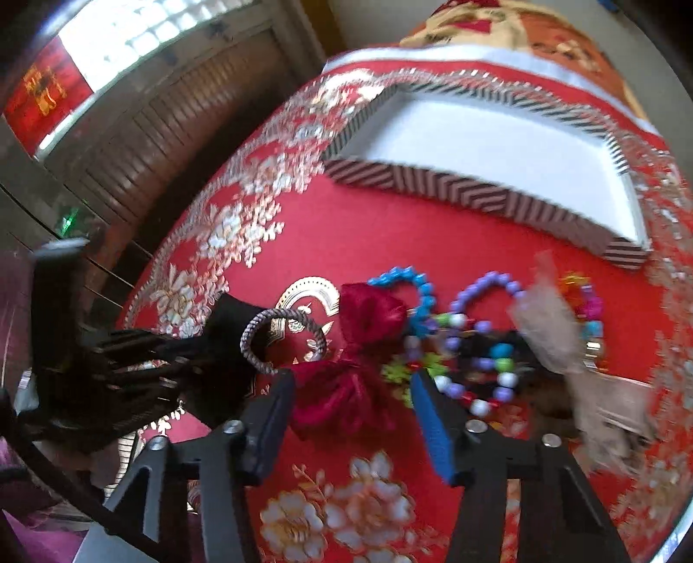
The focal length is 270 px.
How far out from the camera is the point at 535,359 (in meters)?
0.130

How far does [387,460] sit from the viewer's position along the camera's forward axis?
0.498 ft

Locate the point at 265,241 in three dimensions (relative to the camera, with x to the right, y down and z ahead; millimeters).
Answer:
(-87, -70, 264)

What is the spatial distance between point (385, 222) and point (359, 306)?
0.318 feet

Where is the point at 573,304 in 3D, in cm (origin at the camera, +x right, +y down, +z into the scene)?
(16.1, -0.2, 14.1)

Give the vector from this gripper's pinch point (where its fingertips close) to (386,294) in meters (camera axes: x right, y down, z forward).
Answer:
(0.024, -0.045, 0.044)

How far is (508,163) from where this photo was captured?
217 mm

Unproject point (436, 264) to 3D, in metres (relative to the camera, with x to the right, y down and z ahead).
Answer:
(0.068, -0.033, 0.197)

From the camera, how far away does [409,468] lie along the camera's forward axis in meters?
0.146

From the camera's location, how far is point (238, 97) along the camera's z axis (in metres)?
0.447

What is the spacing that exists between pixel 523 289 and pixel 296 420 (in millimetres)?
184

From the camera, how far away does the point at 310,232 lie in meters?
0.249

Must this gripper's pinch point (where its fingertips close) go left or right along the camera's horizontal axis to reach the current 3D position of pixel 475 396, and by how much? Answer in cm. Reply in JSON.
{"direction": "right", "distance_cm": 7.2}

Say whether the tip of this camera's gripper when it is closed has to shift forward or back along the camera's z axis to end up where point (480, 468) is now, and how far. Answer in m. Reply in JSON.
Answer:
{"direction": "back", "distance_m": 0.073}

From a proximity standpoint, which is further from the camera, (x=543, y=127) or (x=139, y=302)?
(x=139, y=302)

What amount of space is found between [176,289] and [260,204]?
0.151 meters

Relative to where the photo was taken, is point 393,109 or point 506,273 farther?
point 393,109

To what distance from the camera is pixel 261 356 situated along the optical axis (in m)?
0.208

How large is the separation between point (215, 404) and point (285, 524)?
109 mm

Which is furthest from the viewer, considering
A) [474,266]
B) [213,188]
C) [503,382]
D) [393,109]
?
[213,188]

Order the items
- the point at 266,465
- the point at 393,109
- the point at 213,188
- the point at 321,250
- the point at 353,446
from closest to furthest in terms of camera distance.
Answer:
the point at 266,465 < the point at 353,446 < the point at 321,250 < the point at 393,109 < the point at 213,188

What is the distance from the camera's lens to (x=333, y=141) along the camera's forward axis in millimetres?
249

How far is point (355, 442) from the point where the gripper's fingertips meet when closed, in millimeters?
63

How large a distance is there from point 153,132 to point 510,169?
596 mm

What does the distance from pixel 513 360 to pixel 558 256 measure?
108mm

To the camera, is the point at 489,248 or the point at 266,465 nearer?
the point at 266,465

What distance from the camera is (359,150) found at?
0.279m
